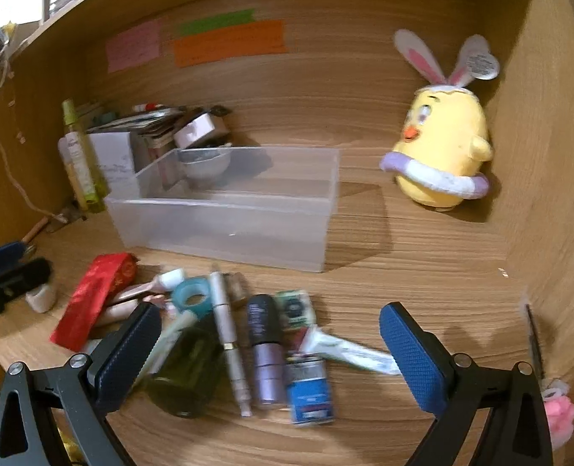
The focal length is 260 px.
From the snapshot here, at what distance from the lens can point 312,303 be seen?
22.5 centimetres

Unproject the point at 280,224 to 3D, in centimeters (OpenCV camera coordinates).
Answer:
(-0.6, -0.7, 22.6)

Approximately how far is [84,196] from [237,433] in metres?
0.461

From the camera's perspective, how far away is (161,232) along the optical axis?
26.9cm

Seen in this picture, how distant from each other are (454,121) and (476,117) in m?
0.033

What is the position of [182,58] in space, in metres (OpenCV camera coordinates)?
(-0.188, -0.325, 0.376)

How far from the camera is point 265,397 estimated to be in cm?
14.0

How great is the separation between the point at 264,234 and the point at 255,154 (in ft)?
0.536

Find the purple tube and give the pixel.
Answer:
(263,349)

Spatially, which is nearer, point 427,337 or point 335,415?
point 427,337

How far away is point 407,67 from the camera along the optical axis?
0.332 metres

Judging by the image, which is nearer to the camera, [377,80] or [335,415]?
[335,415]

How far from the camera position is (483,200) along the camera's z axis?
1.054 ft

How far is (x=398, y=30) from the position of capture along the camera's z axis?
29.6 centimetres

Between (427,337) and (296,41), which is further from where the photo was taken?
(296,41)

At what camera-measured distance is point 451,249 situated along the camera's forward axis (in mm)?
270

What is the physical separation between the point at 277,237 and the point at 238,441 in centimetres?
17.3

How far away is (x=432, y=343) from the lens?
7.5 centimetres
